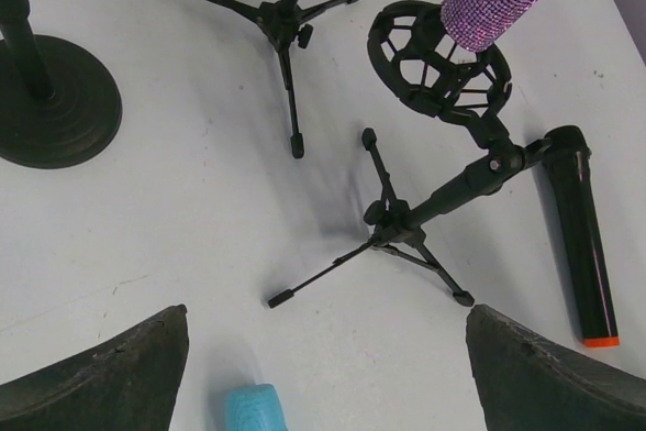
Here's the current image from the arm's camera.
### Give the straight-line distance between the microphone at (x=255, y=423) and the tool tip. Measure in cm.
21.3 cm

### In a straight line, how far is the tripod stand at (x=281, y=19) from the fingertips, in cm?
35.8 cm

